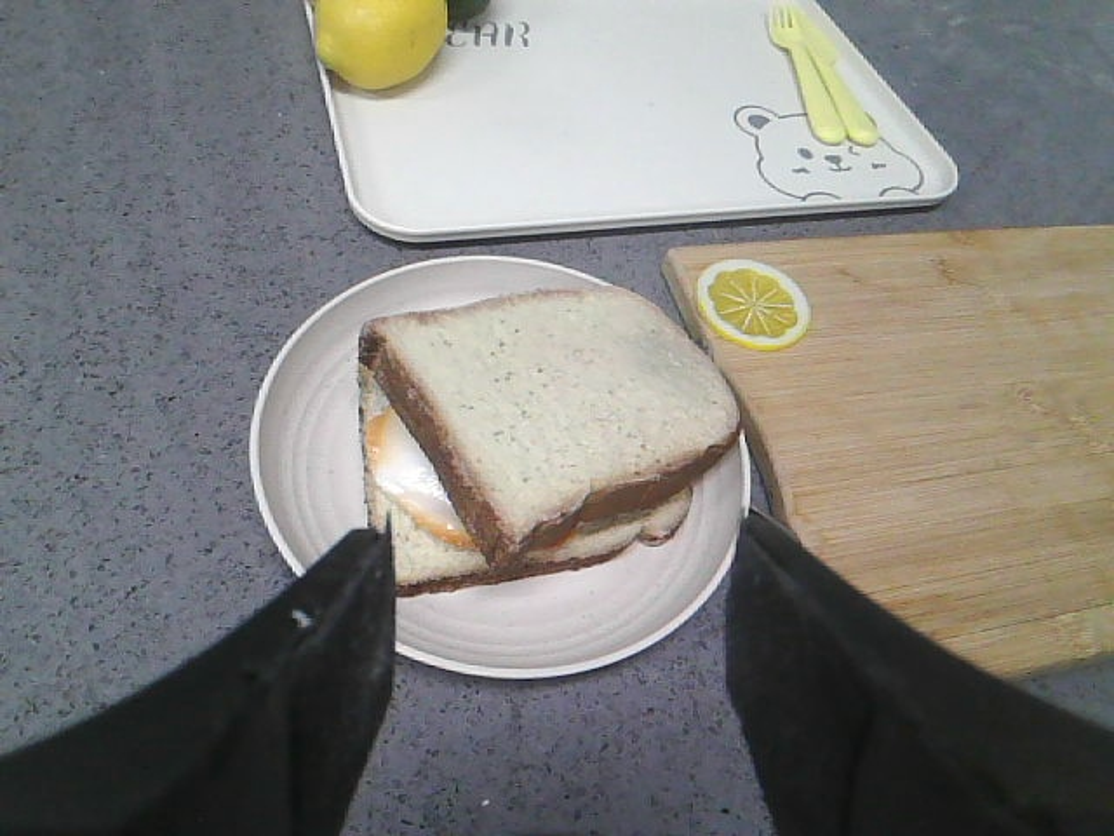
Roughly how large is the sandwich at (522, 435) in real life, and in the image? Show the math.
Physical span ≈ 15.3 cm
Edges: (364, 462), (735, 400)
Span in the image = √((735 − 364)² + (462 − 400)²) = 376 px
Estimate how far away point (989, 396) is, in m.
0.415
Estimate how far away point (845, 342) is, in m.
0.421
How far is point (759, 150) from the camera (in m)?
0.534
